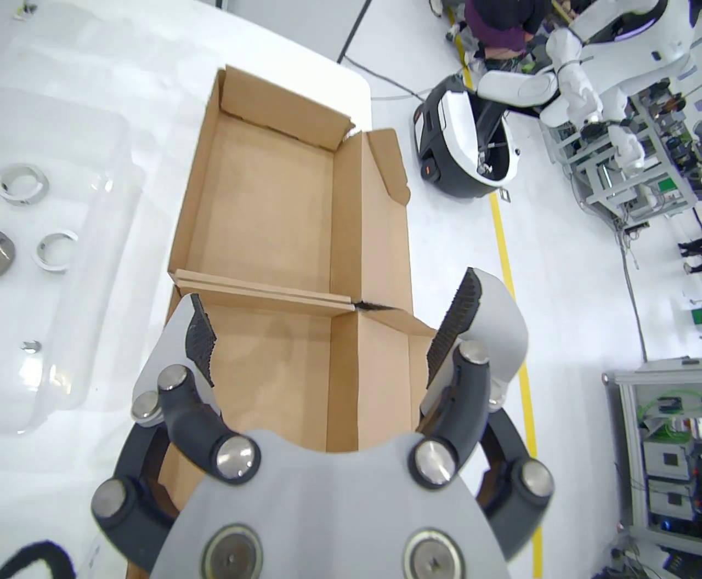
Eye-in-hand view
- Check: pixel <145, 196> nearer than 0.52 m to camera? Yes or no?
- yes
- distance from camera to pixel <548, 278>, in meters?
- I'd estimate 2.017 m.
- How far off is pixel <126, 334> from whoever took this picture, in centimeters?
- About 28.9 cm from the camera.
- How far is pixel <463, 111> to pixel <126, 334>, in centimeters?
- 181.3 cm
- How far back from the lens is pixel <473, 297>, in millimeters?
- Around 93 mm.
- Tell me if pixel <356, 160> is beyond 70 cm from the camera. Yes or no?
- no
